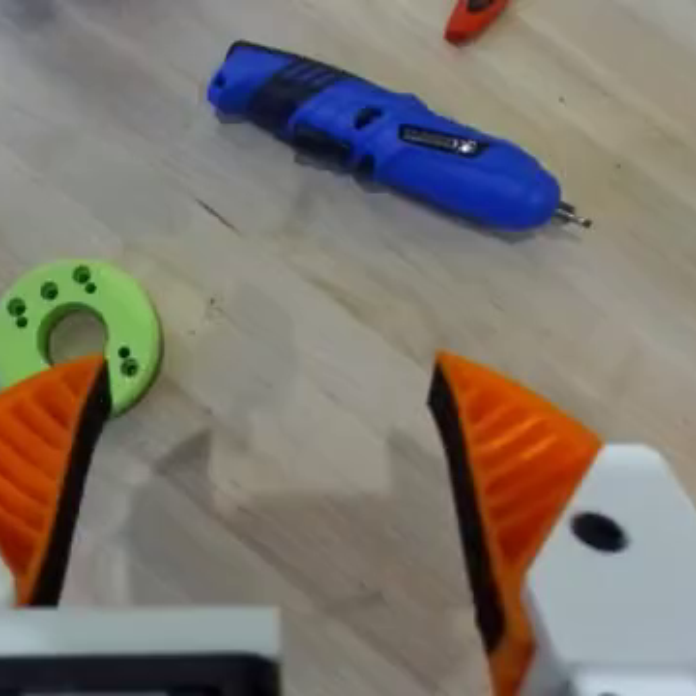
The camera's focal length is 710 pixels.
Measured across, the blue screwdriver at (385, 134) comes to 5 centimeters.
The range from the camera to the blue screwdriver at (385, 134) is 37 centimeters.
